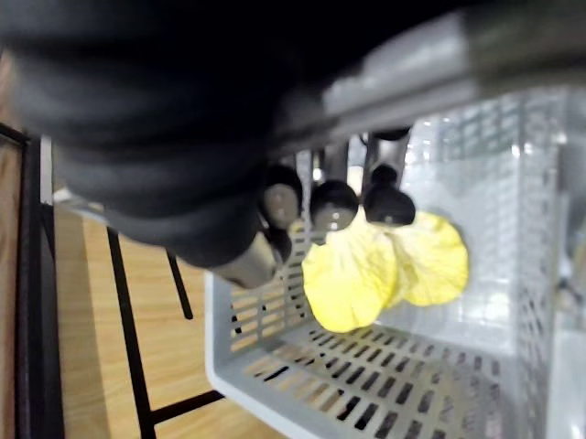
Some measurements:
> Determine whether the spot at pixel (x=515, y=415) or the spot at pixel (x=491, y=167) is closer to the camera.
The spot at pixel (x=515, y=415)
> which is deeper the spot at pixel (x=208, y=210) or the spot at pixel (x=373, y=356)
The spot at pixel (x=373, y=356)
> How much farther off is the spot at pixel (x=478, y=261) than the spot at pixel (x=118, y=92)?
0.206 m
